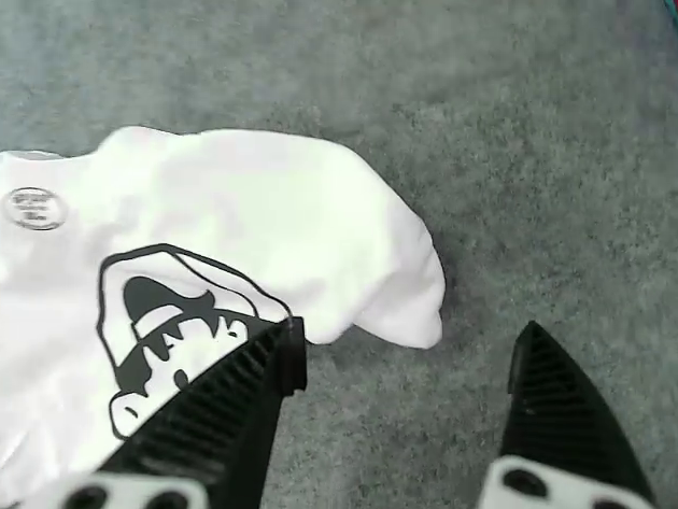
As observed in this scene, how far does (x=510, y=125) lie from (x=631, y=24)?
0.092 m

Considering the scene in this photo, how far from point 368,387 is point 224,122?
174mm

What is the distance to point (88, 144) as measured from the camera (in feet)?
0.954

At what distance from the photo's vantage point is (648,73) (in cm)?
28.0

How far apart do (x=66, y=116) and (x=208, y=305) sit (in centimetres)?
14.7

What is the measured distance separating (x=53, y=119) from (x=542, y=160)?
289 millimetres

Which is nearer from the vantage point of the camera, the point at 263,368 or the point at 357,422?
the point at 263,368

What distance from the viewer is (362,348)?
27.1 cm

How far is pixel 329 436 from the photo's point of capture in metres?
0.266

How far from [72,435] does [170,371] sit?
0.065 m

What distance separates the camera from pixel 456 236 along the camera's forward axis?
275mm

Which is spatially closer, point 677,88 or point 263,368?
point 263,368

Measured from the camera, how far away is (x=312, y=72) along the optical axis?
0.949ft

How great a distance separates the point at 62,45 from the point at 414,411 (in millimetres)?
302

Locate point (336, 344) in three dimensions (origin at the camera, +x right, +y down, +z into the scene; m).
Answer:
(-0.002, 0.050, 0.272)

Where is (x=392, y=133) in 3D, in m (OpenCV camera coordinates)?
(0.031, -0.070, 0.283)

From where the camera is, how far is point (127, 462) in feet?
0.262

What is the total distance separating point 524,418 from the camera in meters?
0.092

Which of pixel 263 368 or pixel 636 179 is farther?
pixel 636 179

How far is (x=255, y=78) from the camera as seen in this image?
29.1cm

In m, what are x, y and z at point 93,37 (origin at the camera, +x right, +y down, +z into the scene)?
(-0.151, -0.134, 0.299)
